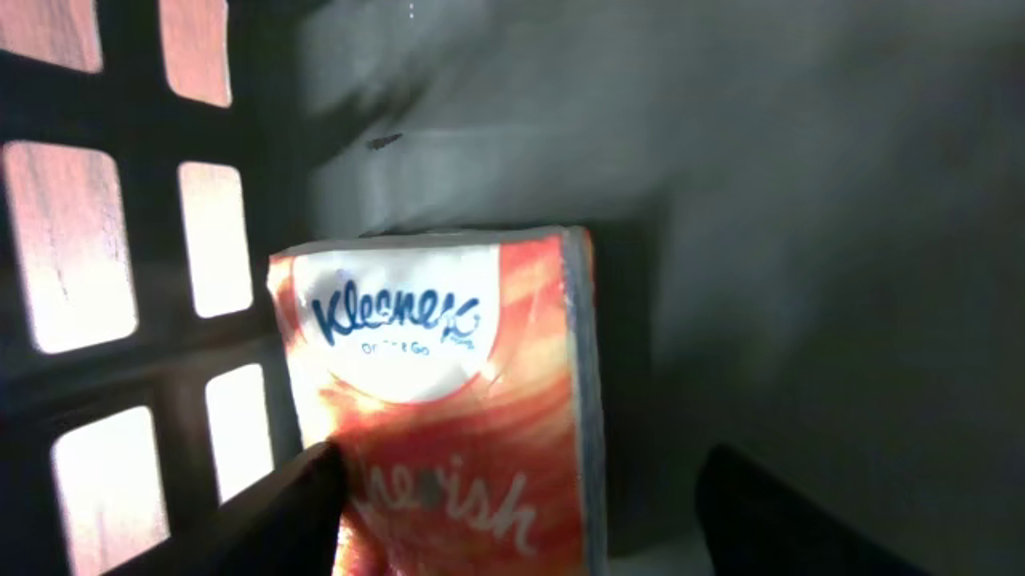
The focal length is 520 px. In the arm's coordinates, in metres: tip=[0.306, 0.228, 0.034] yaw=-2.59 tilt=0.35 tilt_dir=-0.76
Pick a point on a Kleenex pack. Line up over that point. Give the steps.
Kleenex pack: at (449, 399)
Where the gripper would land: (511, 472)
Gap right in the picture ≈ -0.007 m
Gap up in the picture ≈ 0.019 m
Picture right, in the arm's axes = (cos(yaw), sin(yaw)) = (cos(-2.59), sin(-2.59)) = (-0.852, -0.524)
Picture up, in the arm's axes = (-sin(yaw), cos(yaw)) = (0.524, -0.852)
Move = gap right * picture right + gap up * picture up = -0.007 * (-0.852, -0.524) + 0.019 * (0.524, -0.852) = (0.016, -0.013) m
Goal = tip + move = (0.306, 0.228) + (0.016, -0.013) = (0.322, 0.215) m
Length of the move = sqrt(0.016^2 + (-0.013)^2) = 0.021 m
Lined up already (within 0.02 m)? 0.021 >= 0.02, so no
